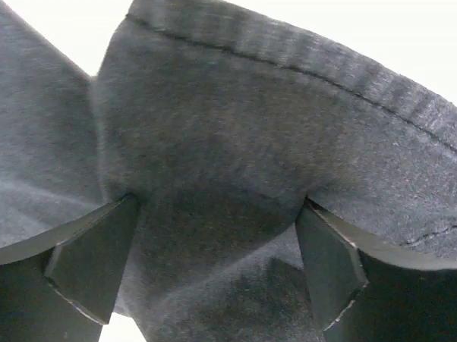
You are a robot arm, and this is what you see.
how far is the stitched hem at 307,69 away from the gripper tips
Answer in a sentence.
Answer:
The gap is 7.6 centimeters.
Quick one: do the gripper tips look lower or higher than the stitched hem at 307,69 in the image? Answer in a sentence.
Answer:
In the image, the gripper tips appear lower than the stitched hem at 307,69.
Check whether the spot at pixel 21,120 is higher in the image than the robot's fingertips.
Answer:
Yes.
